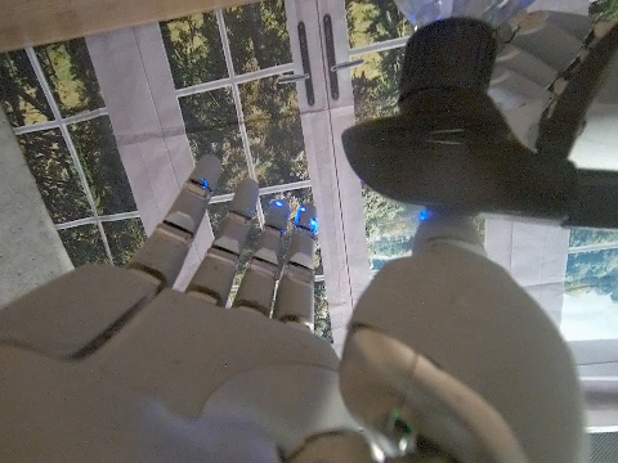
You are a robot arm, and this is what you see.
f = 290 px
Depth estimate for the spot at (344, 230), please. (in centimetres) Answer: approx. 60cm
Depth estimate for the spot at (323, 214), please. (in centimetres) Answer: approx. 60cm
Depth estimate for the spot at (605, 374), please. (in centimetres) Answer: approx. 65cm
